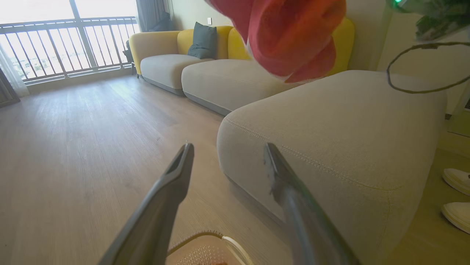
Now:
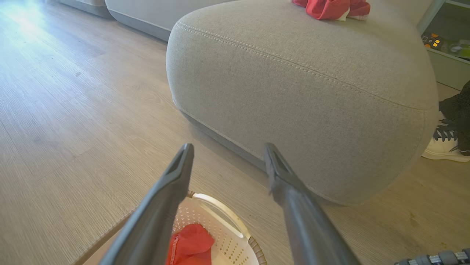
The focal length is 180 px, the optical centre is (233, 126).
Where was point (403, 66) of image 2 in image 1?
[374, 156]
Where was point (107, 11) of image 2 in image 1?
[182, 92]
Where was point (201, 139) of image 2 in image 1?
[237, 195]
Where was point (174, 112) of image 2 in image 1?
[220, 171]
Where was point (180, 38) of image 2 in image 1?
[226, 127]
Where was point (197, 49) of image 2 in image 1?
[236, 136]
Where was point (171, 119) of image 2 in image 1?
[217, 178]
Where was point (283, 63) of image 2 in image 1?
[286, 151]
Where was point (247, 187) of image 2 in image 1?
[270, 243]
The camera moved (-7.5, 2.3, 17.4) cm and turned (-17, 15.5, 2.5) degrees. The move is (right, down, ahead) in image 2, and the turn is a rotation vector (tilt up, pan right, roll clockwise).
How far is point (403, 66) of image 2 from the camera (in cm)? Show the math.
In image 1: (374, 156)
Lens distortion: too large to triangulate
Estimated depth ~ 26.6 cm
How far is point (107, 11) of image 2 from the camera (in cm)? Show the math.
In image 1: (182, 92)
Lens distortion: too large to triangulate
Estimated depth ~ 120.2 cm
